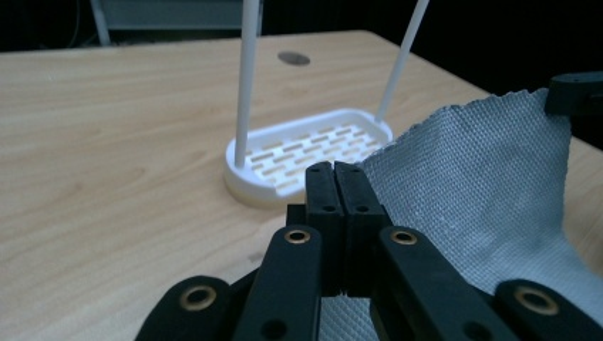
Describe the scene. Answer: A black gripper with closed fingers points out over a light wood-grain table. A white slotted base with two upright white rods stands on the table, and a grey-blue textured cloth is held up on the right by another black part. The background behind the table is mostly dark.
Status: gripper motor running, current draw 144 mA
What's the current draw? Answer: The gripper motor is drawing 144 mA.
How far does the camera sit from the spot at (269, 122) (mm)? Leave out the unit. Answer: 323
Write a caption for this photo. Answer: A robot gripper reaches over a wooden table beside a raised cloth and a white slotted stand.
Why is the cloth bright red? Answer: It's not red; it's grey-blue.
